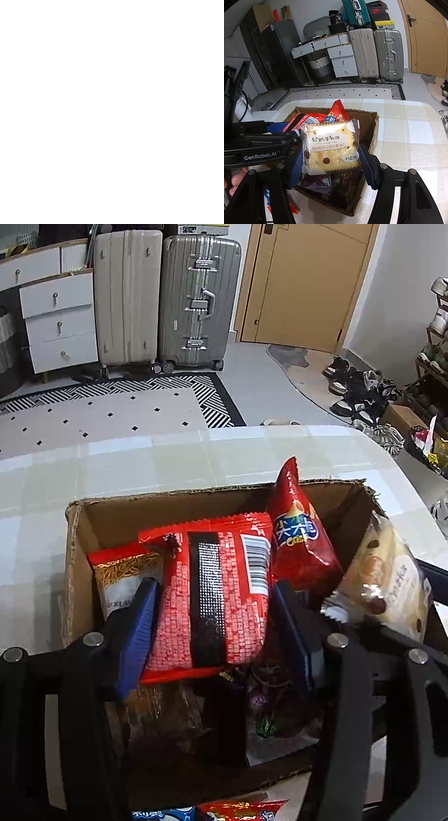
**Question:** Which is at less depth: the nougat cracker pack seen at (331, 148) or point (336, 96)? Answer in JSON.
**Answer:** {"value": "nougat cracker pack seen at (331, 148)"}

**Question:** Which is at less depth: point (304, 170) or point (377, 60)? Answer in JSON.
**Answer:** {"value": "point (304, 170)"}

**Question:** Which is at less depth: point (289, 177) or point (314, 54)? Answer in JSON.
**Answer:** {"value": "point (289, 177)"}

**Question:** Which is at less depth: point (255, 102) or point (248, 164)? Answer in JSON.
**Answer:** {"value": "point (248, 164)"}

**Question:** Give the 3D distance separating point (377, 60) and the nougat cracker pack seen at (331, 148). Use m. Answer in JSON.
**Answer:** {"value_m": 1.563}

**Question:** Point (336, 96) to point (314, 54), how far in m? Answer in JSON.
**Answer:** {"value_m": 0.997}

